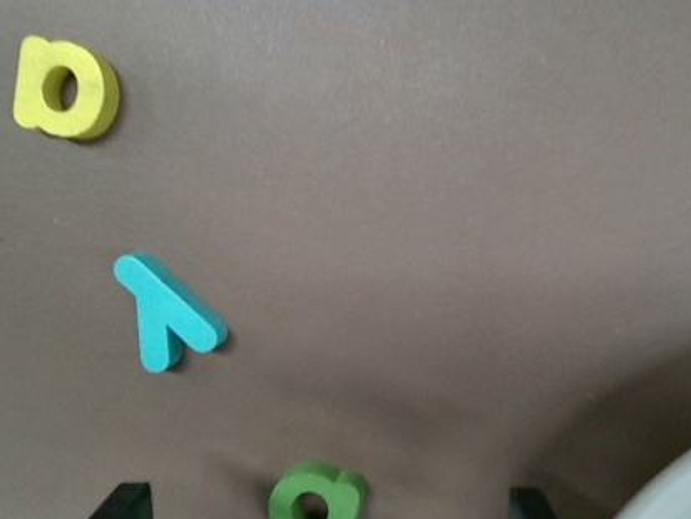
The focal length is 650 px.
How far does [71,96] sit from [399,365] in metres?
0.118

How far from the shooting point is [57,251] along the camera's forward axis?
0.190 metres

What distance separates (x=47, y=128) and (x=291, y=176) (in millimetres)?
67

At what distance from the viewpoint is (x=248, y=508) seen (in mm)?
188

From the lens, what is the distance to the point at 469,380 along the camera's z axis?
0.172 m

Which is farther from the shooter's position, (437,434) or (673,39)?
(437,434)

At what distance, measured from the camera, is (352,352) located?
0.177 meters

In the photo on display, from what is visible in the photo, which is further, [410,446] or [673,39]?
[410,446]

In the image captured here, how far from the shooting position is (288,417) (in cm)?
18.3

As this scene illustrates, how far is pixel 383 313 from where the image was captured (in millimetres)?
174

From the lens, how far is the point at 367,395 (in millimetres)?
178

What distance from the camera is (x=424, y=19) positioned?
6.44 inches

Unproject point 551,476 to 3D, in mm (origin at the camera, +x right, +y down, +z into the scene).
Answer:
(55, 58, 170)

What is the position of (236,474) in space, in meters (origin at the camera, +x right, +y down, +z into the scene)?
(-0.031, 0.062, 0.188)

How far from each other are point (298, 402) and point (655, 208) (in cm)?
10.7

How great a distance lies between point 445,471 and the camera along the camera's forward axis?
176 millimetres

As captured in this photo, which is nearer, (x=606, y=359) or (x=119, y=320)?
(x=606, y=359)

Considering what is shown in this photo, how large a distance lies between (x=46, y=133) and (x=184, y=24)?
0.051m

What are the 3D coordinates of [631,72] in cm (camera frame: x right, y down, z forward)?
(7.0, -4.6, 15.6)

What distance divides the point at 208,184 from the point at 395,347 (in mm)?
67

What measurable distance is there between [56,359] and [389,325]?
0.327ft
